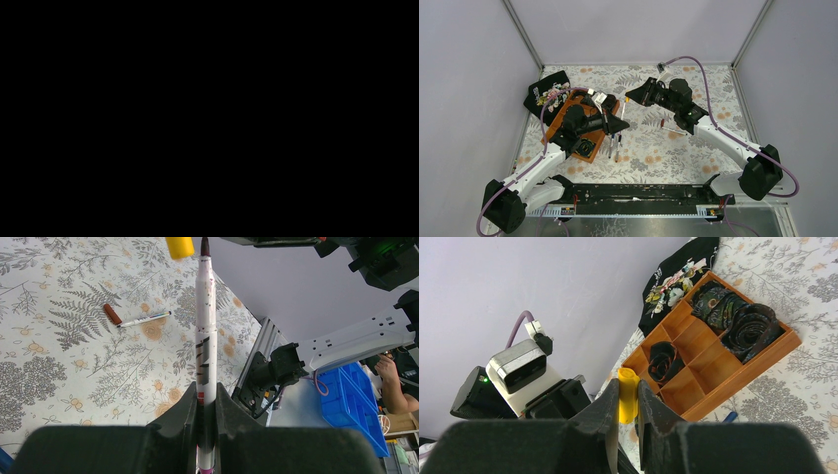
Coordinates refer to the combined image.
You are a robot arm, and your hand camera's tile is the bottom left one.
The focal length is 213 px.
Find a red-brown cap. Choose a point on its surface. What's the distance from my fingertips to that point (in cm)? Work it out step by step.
Where the fingertips would meet: pixel (206, 385), depth ≈ 14.9 cm
Red-brown cap: pixel (113, 313), depth ≈ 38.5 cm
Ahead = object depth - fingertip depth = 38.5 - 14.9 = 23.6 cm
Right of the fingertips ≈ -17.5 cm
Down from the fingertips ≈ -9.9 cm
Total distance = √(ahead² + right² + down²) = √(23.6² + (-17.5)² + (-9.9)²) = 31.0 cm
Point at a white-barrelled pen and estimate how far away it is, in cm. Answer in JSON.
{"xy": [205, 326], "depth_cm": 8.9}
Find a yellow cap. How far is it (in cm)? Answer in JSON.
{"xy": [179, 246], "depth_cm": 8.8}
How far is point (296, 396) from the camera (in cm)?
69.9
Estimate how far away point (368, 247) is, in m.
0.199
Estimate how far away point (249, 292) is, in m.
0.766
